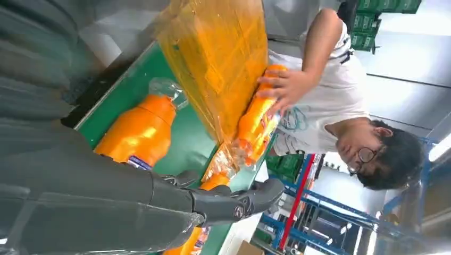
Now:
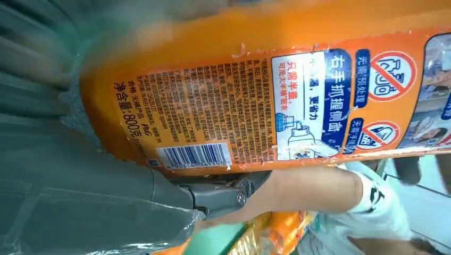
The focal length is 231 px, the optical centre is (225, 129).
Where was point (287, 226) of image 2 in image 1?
[253, 133]
